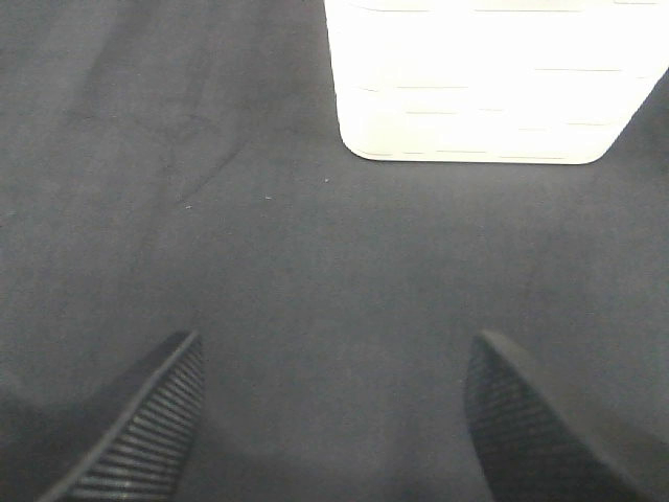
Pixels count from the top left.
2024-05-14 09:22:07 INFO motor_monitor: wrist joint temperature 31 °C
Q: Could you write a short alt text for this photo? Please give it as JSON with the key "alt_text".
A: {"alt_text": "A pale slotted container at the top of a dark surface, with two ridged gripper fingers in the foreground"}
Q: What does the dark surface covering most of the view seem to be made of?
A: Dark fabric or cloth
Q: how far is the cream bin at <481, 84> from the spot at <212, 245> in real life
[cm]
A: 21.9 centimetres
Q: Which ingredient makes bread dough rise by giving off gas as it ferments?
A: Yeast
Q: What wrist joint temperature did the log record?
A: 31 °C
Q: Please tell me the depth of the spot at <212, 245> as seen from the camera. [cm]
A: 38.6 centimetres
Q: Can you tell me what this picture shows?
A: Two dark, ridged gripper fingers reach over a mostly empty dark surface, with a pale container with thin slits or lines on its side at the top right.
